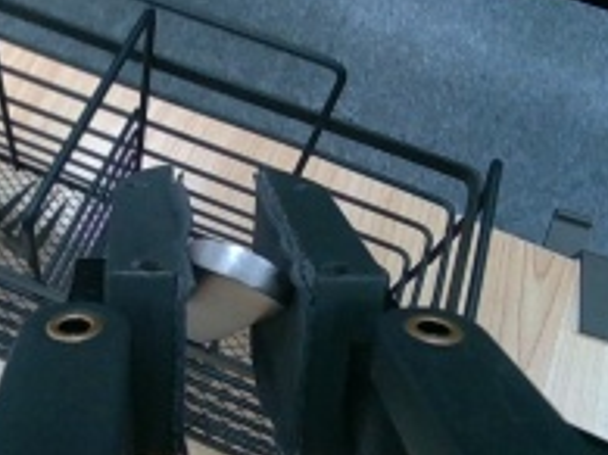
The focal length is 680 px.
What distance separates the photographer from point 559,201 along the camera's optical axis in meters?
1.241

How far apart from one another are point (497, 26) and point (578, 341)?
3.848 feet

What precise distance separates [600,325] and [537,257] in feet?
0.135

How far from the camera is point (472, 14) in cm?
140.3

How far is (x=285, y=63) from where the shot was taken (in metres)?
1.252

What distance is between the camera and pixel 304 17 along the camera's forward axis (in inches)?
51.21

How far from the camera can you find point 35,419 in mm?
57

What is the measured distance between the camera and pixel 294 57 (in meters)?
1.260

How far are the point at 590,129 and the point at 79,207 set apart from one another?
121.4 cm

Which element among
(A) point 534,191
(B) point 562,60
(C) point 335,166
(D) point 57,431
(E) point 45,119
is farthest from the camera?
(B) point 562,60

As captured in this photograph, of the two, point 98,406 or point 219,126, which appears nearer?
point 98,406

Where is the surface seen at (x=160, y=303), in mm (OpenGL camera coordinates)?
(-17, -9, -80)

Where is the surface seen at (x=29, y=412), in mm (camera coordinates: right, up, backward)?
(-25, -17, -58)

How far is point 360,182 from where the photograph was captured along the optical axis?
350mm

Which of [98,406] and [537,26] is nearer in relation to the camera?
[98,406]

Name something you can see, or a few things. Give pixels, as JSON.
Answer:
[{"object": "spoon", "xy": [229, 291]}]

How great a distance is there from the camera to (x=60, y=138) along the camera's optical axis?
12.25 inches

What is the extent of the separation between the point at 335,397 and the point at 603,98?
4.659 ft
